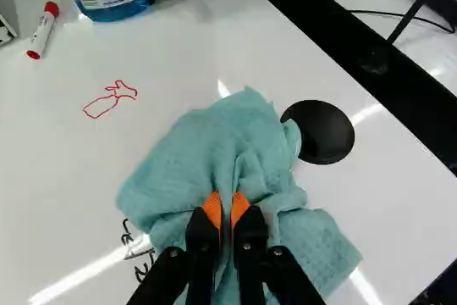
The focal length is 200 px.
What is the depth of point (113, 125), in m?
0.255
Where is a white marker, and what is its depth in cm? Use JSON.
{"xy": [39, 39], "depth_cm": 29.8}
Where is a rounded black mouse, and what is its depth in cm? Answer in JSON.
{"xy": [327, 130], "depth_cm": 24.5}
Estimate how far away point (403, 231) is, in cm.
20.4
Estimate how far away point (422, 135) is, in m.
0.293
